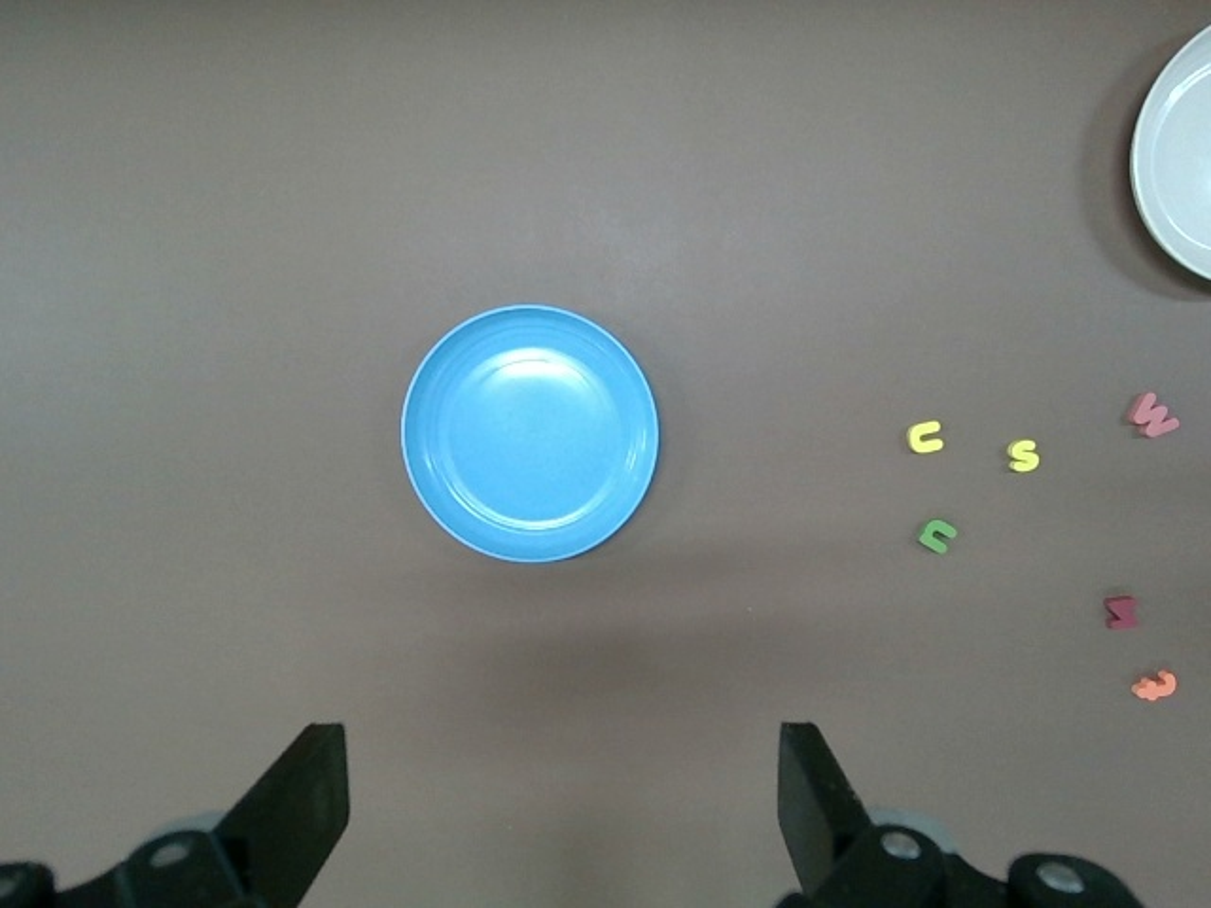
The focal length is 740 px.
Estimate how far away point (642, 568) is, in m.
0.593
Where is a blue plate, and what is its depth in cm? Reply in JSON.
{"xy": [526, 426], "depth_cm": 57.9}
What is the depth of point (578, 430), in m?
0.577
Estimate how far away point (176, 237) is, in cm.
57.6
